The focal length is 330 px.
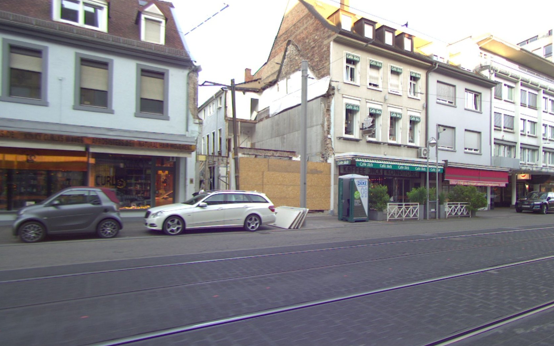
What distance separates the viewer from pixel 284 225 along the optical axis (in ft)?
43.8

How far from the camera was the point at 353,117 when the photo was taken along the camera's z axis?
2098cm

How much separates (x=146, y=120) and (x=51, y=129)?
3820 millimetres

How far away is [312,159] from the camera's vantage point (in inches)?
796

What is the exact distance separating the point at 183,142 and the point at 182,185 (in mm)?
2489

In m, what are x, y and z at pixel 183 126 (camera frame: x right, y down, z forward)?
(-4.39, -2.09, 15.74)

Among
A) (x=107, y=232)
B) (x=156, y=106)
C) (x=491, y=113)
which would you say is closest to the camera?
(x=107, y=232)

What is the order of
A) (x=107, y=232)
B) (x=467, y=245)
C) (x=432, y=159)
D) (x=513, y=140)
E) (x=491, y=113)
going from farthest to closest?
1. (x=513, y=140)
2. (x=491, y=113)
3. (x=432, y=159)
4. (x=107, y=232)
5. (x=467, y=245)

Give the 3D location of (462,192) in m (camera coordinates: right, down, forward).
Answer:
(11.90, 1.23, 20.60)

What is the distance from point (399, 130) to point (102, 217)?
19.1m

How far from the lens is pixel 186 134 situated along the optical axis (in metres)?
15.7

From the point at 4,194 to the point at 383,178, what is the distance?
23.6 metres

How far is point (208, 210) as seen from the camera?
11.6 m

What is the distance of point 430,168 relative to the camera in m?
21.7

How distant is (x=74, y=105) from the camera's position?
13.6 meters

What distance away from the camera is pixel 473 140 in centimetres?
2741

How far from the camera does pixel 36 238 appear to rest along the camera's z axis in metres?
9.42

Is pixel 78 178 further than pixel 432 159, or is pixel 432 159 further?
pixel 432 159

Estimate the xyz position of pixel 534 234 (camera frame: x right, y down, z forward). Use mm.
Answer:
(8301, 1911, 10199)

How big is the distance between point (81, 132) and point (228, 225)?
6240mm

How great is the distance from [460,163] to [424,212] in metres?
7.47

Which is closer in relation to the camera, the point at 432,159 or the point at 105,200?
the point at 105,200

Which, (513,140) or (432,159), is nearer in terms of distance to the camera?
(432,159)
